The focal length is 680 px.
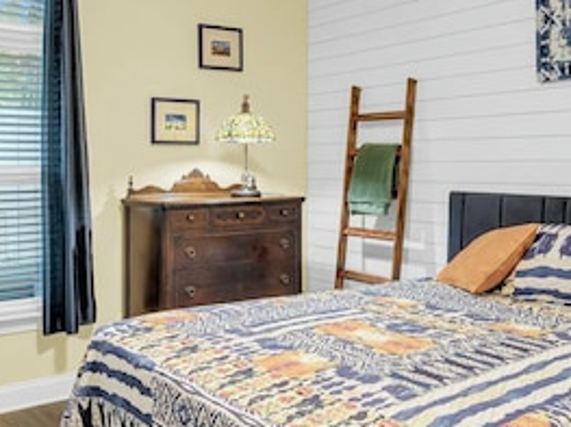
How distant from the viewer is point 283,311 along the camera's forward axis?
2.64 m

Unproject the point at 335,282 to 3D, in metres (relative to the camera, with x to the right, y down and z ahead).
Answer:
(0.32, 0.45, 4.47)

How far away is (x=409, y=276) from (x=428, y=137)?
849 mm

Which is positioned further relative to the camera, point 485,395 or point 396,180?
point 396,180

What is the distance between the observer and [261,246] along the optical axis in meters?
4.01

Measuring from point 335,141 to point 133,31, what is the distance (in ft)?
5.01

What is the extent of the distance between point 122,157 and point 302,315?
6.03 ft

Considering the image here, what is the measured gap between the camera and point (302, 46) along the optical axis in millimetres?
4782

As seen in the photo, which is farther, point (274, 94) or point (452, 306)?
point (274, 94)

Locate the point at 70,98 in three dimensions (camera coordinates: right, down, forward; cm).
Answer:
(-114, -61, 354)

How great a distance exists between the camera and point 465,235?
3.67m

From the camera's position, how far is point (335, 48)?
4.60 m

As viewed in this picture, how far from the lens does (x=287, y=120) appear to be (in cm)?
471

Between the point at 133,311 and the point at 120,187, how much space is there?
719 millimetres

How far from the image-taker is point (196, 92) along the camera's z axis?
13.9 feet

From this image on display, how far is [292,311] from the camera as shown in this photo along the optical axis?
2646 millimetres

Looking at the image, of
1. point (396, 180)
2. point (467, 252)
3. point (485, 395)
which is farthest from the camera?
point (396, 180)

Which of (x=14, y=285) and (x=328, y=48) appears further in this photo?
(x=328, y=48)

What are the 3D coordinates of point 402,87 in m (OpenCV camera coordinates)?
(0.71, -0.77, 4.16)

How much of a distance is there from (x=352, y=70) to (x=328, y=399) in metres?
3.13

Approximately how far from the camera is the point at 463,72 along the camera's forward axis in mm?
3798

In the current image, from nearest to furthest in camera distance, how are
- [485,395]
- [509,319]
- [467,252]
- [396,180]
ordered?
[485,395], [509,319], [467,252], [396,180]

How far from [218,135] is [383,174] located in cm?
106
